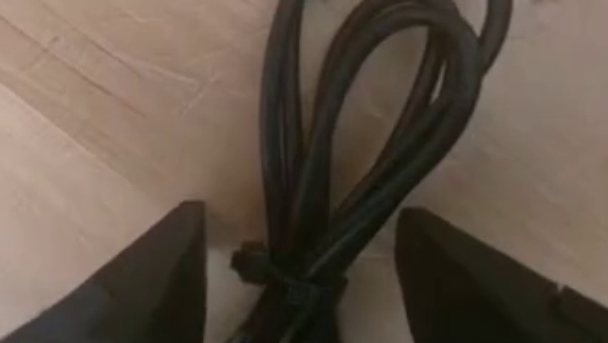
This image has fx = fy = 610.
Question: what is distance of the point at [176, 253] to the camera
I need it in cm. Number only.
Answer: 7.9

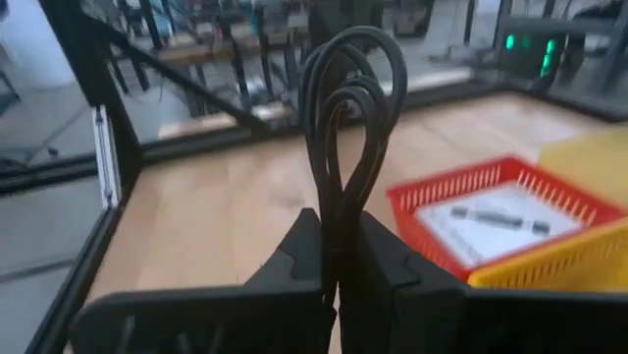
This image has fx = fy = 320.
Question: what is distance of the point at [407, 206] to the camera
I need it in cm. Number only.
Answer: 31.6

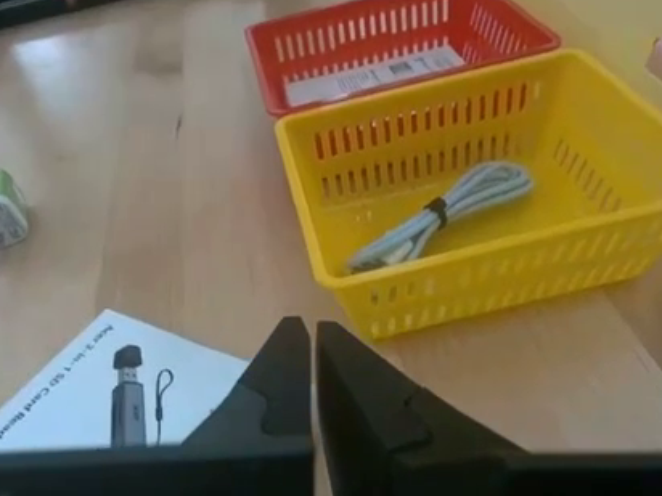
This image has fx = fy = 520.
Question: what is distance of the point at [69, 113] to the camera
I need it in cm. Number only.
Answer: 40.8

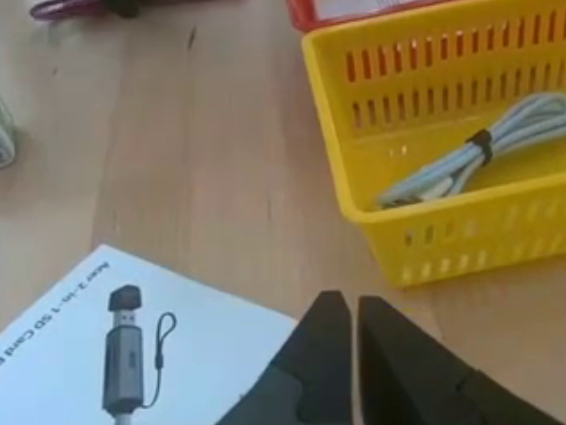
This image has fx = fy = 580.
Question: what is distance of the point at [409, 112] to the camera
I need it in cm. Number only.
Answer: 27.6

